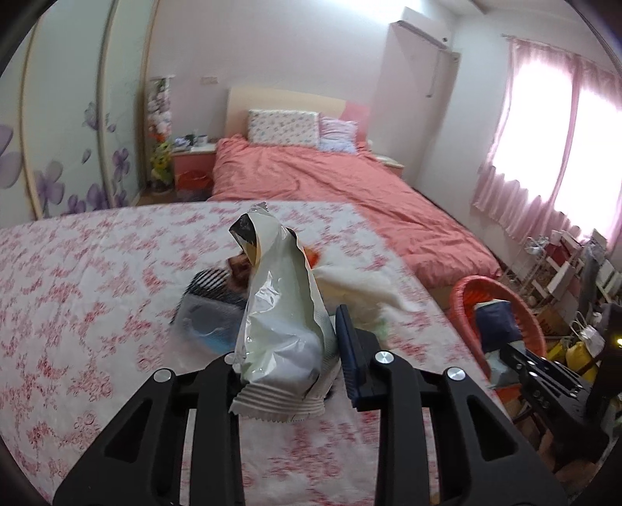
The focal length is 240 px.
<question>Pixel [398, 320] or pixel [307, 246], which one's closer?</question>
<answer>pixel [398, 320]</answer>
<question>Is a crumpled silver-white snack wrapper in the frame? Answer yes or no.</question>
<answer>yes</answer>
